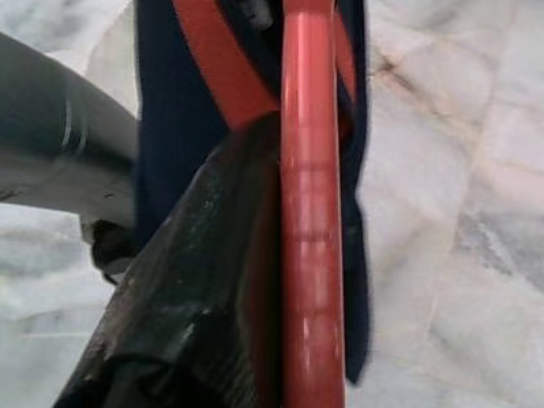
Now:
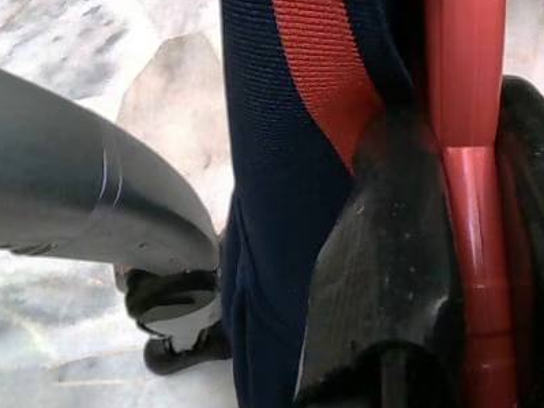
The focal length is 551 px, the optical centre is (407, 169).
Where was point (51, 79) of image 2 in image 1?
[16, 30]
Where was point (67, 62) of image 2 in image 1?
[33, 13]
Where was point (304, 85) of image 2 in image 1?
moved
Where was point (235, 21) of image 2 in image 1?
moved
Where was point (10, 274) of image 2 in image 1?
out of view
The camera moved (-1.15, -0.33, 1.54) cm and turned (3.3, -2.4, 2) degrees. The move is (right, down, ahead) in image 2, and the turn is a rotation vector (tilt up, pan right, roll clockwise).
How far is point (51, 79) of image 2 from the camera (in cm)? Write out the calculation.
In image 1: (16, 30)
Lens distortion: small
Without the rotation = (16, 30) rotated by (-3.3, 2.4, -2) degrees = (50, 79)
Parallax in x = 50 − 51 = -1 px, too small to triangulate
Estimated depth ≈ 100.2 cm
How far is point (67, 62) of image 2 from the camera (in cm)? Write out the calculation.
In image 1: (33, 13)
Lens distortion: small
Without the rotation = (33, 13) rotated by (-3.3, 2.4, -2) degrees = (66, 63)
Parallax in x = 66 − 67 = -1 px, too small to triangulate
Estimated depth ≈ 102.5 cm
